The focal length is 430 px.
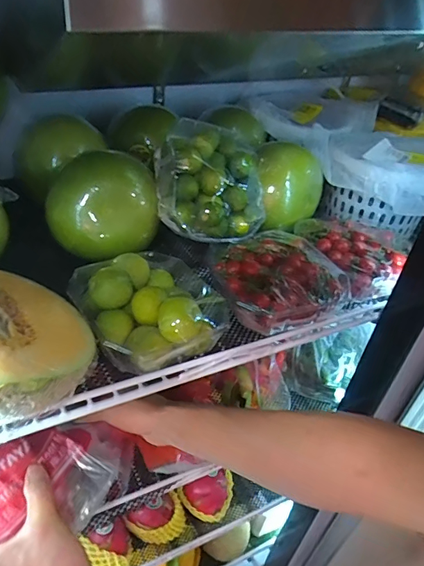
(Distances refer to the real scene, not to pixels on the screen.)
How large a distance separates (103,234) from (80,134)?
0.653 ft

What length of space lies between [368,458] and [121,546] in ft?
1.536

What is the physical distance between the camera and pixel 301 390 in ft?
2.245

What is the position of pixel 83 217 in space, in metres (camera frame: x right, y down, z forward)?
(-0.151, -0.077, 0.498)

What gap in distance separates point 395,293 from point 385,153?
0.739 feet

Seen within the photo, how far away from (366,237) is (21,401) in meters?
0.452

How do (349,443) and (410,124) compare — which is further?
(410,124)

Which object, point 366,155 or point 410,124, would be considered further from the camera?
point 410,124

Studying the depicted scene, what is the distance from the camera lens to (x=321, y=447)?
0.403m

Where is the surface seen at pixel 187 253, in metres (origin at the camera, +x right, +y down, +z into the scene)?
(-0.036, -0.042, 0.613)

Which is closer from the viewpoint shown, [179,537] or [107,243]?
[107,243]

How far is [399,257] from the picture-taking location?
0.549 meters

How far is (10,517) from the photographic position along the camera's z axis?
375mm

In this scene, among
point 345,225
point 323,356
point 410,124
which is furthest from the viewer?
point 410,124

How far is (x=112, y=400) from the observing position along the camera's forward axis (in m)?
0.391

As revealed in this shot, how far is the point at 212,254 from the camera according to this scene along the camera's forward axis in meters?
0.542

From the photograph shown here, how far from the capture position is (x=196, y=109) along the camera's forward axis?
2.401 feet

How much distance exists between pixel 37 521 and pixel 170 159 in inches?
15.75

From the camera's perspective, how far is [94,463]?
0.435 meters

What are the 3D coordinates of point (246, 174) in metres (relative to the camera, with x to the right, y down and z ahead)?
(0.042, -0.134, 0.540)

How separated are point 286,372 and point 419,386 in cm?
19.2

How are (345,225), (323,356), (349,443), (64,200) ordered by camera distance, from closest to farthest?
(349,443)
(64,200)
(345,225)
(323,356)

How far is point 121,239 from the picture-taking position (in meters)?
0.512
